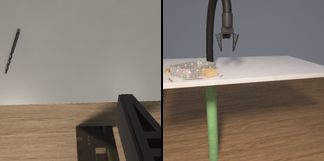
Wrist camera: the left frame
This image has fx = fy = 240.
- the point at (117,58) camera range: 27 cm
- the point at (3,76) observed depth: 27 cm
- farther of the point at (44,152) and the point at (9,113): the point at (44,152)
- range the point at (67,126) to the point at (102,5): 150 cm
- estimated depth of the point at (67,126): 167 cm
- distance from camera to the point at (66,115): 161 cm
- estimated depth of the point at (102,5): 23 cm
